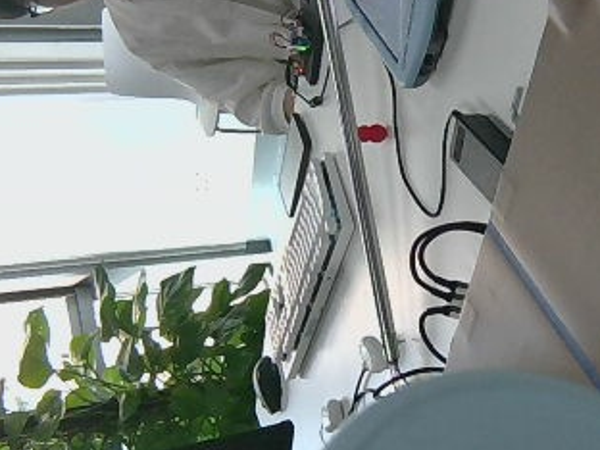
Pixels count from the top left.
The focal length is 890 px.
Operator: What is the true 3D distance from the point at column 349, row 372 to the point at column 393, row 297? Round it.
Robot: 0.22 m
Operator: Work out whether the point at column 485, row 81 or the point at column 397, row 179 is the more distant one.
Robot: the point at column 397, row 179
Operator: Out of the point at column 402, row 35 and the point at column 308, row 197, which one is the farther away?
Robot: the point at column 308, row 197
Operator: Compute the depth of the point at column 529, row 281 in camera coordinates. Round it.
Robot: 0.63 m
